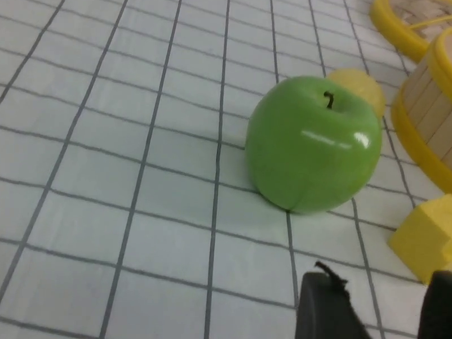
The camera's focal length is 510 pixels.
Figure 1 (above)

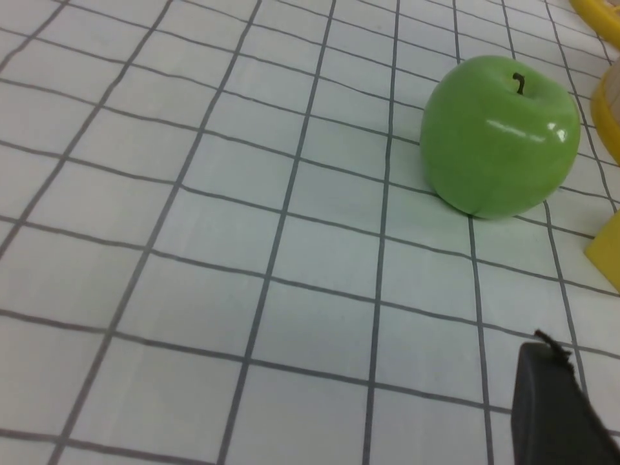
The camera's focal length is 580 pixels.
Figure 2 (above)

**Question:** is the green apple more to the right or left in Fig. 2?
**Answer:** right

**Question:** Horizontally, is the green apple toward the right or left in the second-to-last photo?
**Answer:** right

